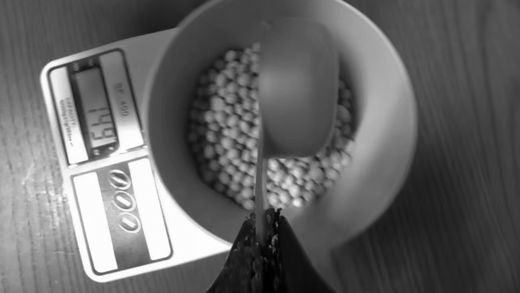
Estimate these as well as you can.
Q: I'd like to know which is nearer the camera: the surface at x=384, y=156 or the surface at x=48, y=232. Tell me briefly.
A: The surface at x=384, y=156 is nearer.
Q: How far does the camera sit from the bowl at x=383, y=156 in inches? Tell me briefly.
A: Maybe 4.9 in.
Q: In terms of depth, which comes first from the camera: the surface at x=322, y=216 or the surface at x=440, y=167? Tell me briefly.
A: The nearer one is the surface at x=322, y=216.
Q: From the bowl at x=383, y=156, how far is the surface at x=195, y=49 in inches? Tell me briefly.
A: Around 4.0 in, point to point.
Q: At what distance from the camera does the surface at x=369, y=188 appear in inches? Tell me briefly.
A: Roughly 4.9 in.
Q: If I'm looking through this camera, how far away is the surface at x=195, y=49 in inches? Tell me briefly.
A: Close to 5.0 in.
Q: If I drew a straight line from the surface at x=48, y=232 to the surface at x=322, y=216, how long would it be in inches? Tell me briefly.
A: About 7.4 in.
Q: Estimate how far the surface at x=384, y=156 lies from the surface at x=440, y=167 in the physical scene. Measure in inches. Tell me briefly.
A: Close to 4.7 in.
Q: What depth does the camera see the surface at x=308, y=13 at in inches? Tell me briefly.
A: 5.0 in from the camera.
